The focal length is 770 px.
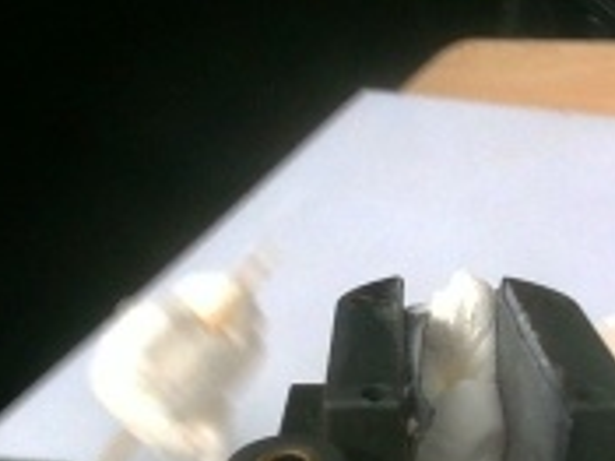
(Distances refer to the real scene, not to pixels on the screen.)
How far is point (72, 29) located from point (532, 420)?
1.07 meters

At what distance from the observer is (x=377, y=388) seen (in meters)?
0.08

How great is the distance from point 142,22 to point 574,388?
1.10 m

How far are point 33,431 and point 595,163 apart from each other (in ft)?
1.22

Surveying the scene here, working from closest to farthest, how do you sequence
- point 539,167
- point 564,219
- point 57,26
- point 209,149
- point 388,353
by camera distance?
point 388,353 → point 564,219 → point 539,167 → point 57,26 → point 209,149

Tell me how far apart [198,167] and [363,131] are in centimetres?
65.6

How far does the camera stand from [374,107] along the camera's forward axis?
0.58m

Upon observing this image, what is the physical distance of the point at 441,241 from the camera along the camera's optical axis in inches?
16.20

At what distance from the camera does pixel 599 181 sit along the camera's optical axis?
0.38 metres

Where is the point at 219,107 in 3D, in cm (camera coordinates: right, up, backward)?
(-12.8, 18.1, -118.5)

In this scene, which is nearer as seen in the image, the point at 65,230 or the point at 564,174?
the point at 564,174

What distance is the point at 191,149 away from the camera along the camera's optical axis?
117.4 centimetres

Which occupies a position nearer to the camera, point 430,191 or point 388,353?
point 388,353

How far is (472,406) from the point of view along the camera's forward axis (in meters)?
0.10

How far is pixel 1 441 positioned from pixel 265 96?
81.1cm

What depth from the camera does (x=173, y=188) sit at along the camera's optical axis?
1.17 metres

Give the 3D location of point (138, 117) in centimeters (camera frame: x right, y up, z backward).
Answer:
(-23.5, 15.6, -112.7)

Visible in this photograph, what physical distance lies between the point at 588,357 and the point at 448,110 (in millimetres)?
452

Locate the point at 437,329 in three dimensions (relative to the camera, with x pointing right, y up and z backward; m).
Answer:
(0.020, -0.015, -0.115)

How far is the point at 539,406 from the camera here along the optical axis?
0.08m

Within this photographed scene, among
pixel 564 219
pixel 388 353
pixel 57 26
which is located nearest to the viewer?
pixel 388 353

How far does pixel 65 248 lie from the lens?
3.647ft

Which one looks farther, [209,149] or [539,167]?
[209,149]
